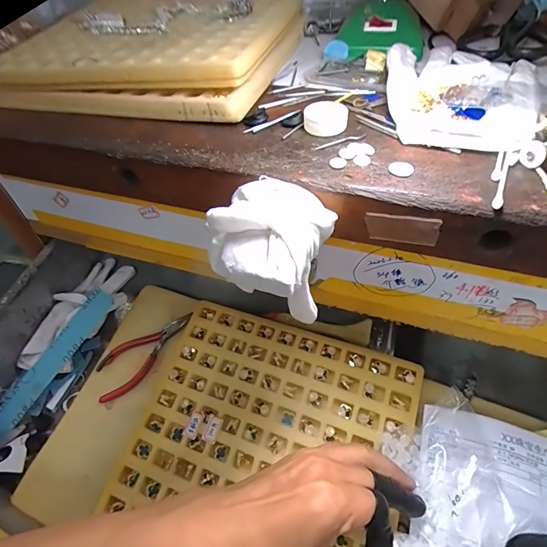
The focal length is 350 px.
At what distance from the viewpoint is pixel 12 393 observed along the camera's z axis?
0.426 meters

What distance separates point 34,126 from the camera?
32.9 centimetres

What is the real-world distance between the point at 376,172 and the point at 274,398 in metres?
0.251

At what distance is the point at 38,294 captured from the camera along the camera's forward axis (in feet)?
1.437

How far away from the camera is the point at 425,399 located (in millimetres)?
356

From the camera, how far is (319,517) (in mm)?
227

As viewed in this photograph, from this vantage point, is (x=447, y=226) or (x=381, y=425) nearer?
(x=447, y=226)

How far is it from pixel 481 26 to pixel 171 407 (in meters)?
0.524

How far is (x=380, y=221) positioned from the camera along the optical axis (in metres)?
0.222

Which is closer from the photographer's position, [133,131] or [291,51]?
[133,131]

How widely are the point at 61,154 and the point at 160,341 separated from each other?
235mm

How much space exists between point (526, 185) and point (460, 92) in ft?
0.380

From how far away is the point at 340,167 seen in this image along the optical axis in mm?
227

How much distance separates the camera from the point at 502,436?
1.027ft

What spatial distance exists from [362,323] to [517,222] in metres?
0.235

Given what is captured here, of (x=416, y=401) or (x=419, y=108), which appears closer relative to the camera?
(x=419, y=108)

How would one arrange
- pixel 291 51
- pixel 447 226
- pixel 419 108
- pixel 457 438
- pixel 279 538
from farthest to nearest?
pixel 291 51 > pixel 457 438 > pixel 419 108 > pixel 279 538 > pixel 447 226

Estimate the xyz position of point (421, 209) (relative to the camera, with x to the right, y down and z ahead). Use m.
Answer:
(0.088, -0.038, 0.207)

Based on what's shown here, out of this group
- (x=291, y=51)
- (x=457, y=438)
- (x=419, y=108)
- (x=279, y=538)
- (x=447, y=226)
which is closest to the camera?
(x=447, y=226)

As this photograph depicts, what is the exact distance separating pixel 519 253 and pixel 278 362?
252 mm

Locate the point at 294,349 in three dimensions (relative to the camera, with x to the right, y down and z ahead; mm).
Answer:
(23, 82, 389)

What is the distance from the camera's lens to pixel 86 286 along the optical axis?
1.614 ft

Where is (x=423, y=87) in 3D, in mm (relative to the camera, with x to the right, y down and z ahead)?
(125, -155, 286)
